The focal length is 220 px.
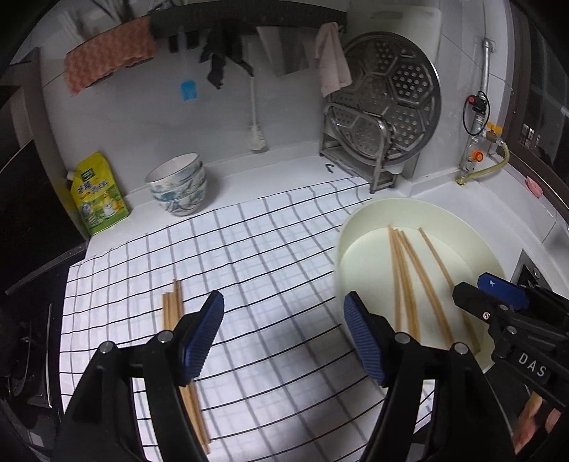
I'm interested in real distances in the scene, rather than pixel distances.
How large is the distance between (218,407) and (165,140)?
50.2 centimetres

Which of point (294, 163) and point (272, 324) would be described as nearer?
point (272, 324)

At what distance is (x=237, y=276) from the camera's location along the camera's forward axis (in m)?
0.316

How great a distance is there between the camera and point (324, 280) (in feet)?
1.015

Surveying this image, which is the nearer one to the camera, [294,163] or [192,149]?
[192,149]

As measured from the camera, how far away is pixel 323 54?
1.101ft

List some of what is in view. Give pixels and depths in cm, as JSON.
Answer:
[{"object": "checked cloth", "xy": [270, 245], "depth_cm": 35.7}]

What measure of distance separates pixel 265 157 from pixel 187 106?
0.783ft

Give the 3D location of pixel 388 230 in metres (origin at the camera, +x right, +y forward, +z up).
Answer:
(0.178, 0.341, 0.014)

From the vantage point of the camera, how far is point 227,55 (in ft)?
0.869

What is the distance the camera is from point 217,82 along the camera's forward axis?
30.9 centimetres

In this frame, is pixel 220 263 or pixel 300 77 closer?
pixel 220 263

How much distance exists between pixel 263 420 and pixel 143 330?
204 millimetres

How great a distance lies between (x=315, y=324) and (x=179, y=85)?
0.502 metres

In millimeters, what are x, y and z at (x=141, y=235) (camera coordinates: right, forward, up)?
(-273, 353, 6)

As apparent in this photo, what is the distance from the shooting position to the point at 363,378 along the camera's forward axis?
0.683ft

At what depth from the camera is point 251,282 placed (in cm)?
30.9

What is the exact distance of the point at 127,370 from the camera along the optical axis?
0.190 ft
